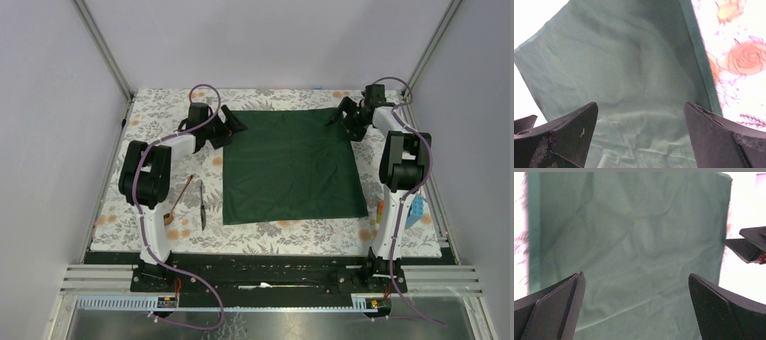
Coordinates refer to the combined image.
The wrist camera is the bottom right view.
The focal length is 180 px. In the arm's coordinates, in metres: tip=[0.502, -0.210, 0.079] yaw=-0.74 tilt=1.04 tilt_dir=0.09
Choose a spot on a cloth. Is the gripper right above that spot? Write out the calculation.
Cloth: at (635, 234)
Where the gripper would land: (593, 263)
Error right in the picture: about 0.062 m
Error up in the picture: about 0.027 m
Picture right, in the arm's axes = (cos(yaw), sin(yaw)) = (cos(-0.74), sin(-0.74)) = (0.738, -0.674)
Picture up, in the arm's axes = (-sin(yaw), cos(yaw)) = (0.674, 0.738)
Move = error right * picture right + error up * picture up = 0.062 * (0.738, -0.674) + 0.027 * (0.674, 0.738) = (0.064, -0.022) m
Goal = tip + move = (0.502, -0.210) + (0.064, -0.022) = (0.566, -0.232) m
Length of the move = sqrt(0.064^2 + (-0.022)^2) = 0.068 m
Lined up (within 0.02 m)? 0.068 >= 0.02, so no
